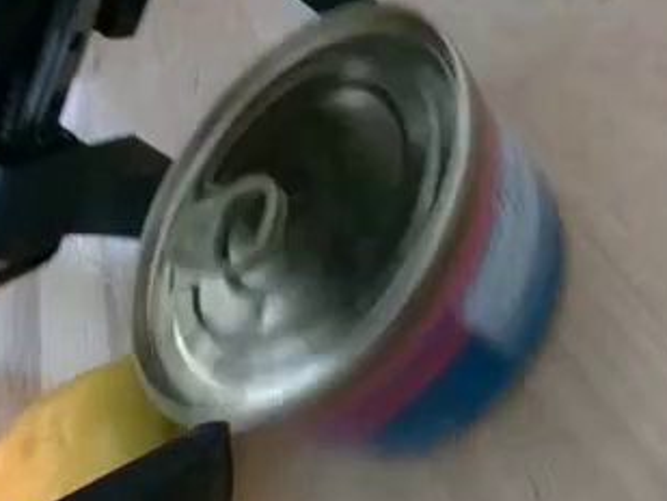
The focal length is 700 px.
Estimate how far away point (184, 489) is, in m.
0.086
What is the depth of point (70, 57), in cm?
17.5
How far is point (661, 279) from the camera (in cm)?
12.1
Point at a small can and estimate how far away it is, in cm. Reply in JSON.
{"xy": [350, 264], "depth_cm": 11.9}
